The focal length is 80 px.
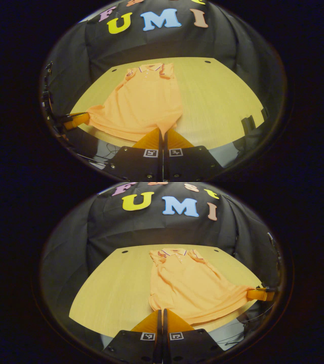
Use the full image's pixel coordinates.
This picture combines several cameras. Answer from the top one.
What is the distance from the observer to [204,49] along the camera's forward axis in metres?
0.582

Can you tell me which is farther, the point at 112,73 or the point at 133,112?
the point at 112,73

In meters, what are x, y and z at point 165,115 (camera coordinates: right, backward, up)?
(0.008, -0.231, -0.076)

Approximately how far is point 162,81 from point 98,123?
344mm

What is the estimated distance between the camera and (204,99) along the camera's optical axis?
0.853 feet

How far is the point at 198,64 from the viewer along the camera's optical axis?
499 mm

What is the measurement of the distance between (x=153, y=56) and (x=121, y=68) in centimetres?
32.5

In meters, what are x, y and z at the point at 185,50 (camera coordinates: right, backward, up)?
(0.211, -0.618, 0.440)

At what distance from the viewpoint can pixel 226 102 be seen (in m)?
0.227

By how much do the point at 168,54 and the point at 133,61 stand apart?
1.188 ft

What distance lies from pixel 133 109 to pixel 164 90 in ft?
0.475

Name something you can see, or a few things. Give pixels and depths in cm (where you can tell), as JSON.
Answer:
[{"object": "orange polo shirt", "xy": [144, 103], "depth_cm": 27.8}, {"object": "wooden table", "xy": [217, 98], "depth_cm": 25.1}, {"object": "dark bracket", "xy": [249, 123]}]

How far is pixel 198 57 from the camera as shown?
63.1 centimetres

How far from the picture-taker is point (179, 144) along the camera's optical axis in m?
0.084

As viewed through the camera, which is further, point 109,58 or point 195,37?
point 109,58

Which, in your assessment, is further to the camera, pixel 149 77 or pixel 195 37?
pixel 195 37

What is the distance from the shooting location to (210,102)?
245 mm

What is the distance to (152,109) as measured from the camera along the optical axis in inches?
10.05
